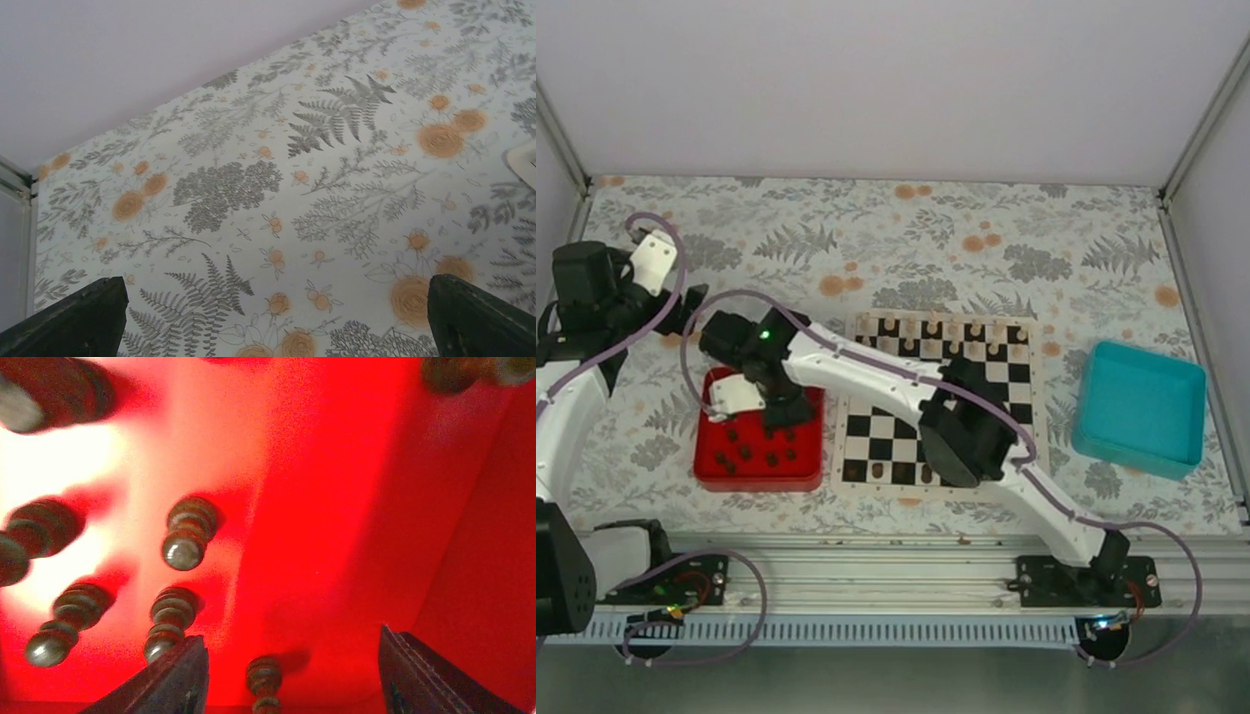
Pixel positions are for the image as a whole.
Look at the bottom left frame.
Operator: sideways and vertical correction to aim the gripper at the red tray @ x=453, y=506 (centimetres)?
Robot: 5.6 centimetres right, 3.2 centimetres up
Operator: Along the approach vector, what's the offset from the TCP to the red tray @ x=453, y=506 (centimetres)?
Robot: 4.0 centimetres
